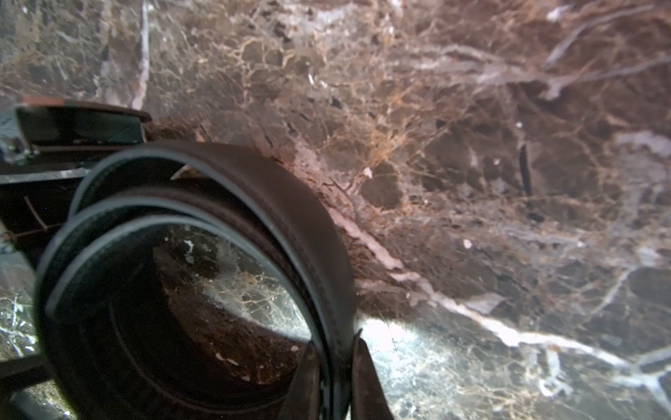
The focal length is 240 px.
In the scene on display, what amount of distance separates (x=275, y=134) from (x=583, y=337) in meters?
0.141

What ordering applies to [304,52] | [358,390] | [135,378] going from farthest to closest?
[135,378] > [304,52] > [358,390]

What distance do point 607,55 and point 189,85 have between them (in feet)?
0.483

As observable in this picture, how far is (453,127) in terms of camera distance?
8.3cm

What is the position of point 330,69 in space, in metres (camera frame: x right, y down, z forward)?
(0.000, -0.050, 0.088)

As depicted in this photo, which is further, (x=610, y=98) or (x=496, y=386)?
(x=496, y=386)

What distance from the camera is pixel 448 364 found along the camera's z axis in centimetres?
10.4

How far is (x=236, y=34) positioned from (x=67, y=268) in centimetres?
10.1

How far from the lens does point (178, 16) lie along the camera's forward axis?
0.314 ft

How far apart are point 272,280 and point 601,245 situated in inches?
5.05

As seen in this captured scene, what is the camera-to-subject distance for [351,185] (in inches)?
3.77

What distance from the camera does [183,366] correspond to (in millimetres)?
125

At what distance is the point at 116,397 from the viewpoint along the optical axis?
0.105 metres

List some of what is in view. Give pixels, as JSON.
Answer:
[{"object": "coiled belt", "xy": [287, 211]}]

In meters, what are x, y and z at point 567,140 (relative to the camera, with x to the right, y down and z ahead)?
(0.077, -0.023, 0.077)

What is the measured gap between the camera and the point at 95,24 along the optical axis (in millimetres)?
105

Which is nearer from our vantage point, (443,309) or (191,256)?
(443,309)

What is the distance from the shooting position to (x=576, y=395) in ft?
0.310
